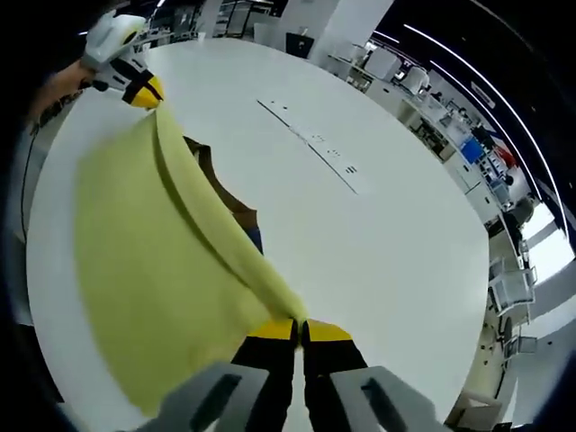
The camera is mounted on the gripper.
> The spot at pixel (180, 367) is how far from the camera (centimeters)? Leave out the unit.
9.7
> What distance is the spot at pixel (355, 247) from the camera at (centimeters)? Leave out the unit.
21.9
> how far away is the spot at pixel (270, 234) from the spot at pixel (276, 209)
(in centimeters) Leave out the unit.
3.3
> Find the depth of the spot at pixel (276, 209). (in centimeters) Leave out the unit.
20.8
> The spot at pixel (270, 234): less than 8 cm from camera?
Nope.
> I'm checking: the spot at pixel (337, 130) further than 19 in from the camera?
Nope.
